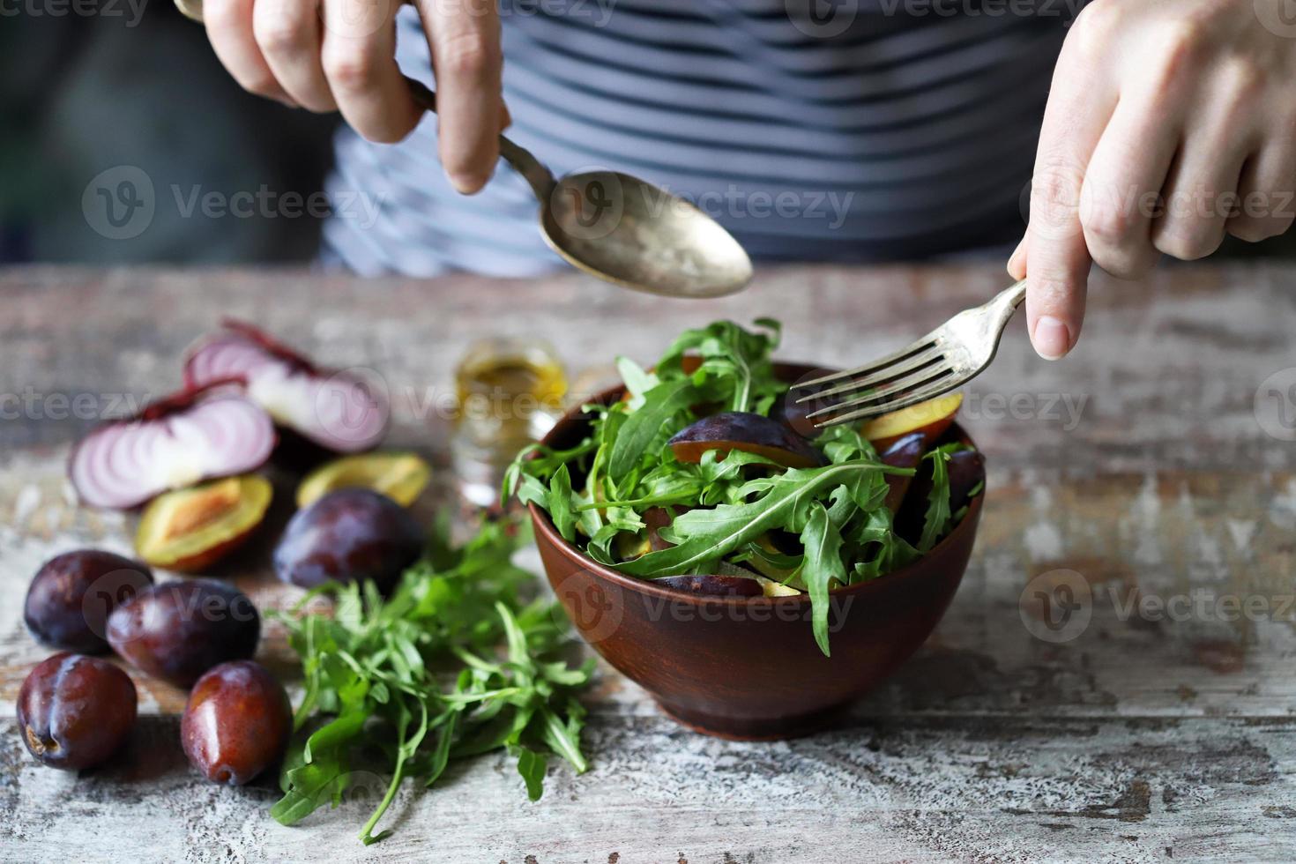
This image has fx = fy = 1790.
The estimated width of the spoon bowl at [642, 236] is 3.6 cm.
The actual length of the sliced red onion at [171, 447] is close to 7.5 cm.
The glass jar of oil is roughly 3.8 cm across.
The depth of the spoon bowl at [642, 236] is 61.6 cm.
